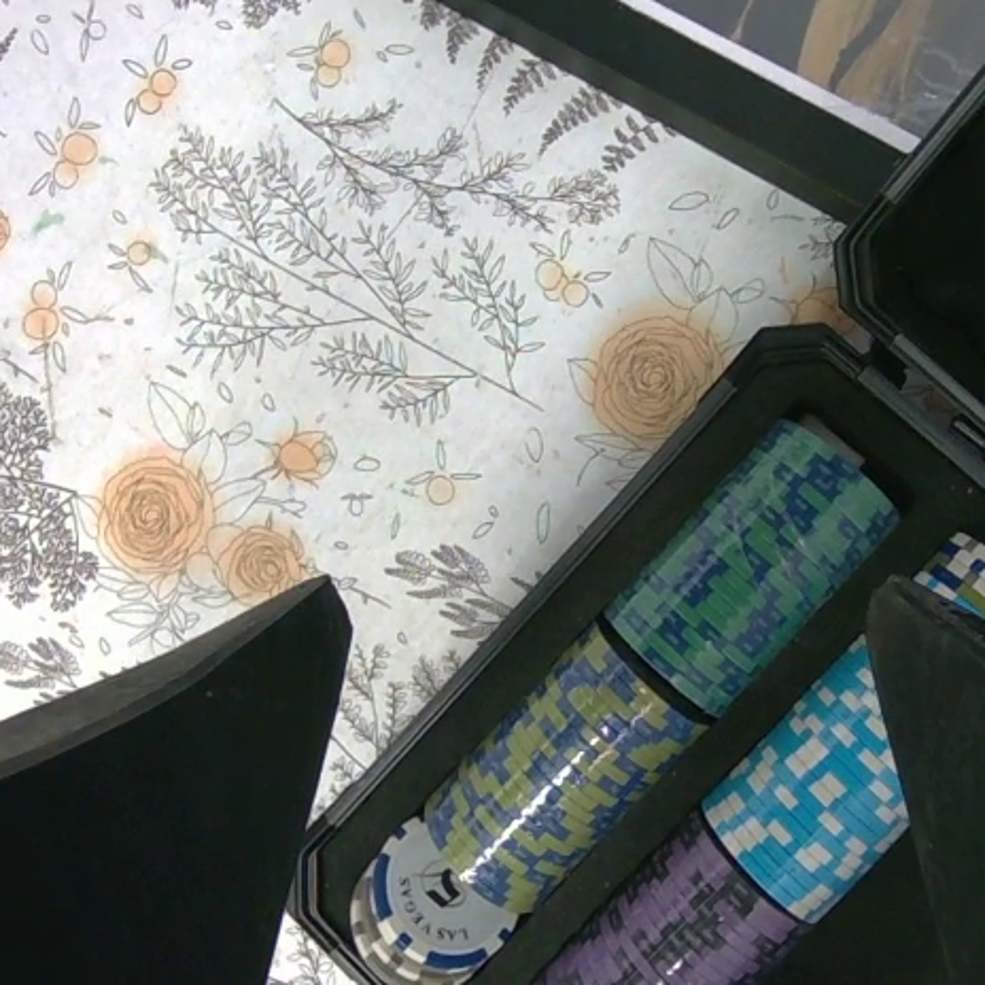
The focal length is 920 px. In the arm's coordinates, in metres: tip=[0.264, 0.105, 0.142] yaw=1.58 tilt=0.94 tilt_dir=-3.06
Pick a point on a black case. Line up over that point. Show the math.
Black case: at (805, 359)
Spot straight below the gripper: (642, 578)
Error right in the picture ~ 0.042 m
Error up in the picture ~ 0.055 m
Picture right, in the arm's axes = (cos(yaw), sin(yaw)) = (cos(1.58), sin(1.58)) = (-0.009, 1.000)
Picture up, in the arm's axes = (-sin(yaw), cos(yaw)) = (-1.000, -0.009)
Move = error right * picture right + error up * picture up = 0.042 * (-0.009, 1.000) + 0.055 * (-1.000, -0.009) = (-0.055, 0.042) m
Target = tip + move = (0.264, 0.105) + (-0.055, 0.042) = (0.209, 0.147) m
Distance to move = sqrt((-0.055)**2 + 0.042**2) = 0.069 m
Lined up before moving (within 0.02 m)? 0.069 >= 0.02, so no
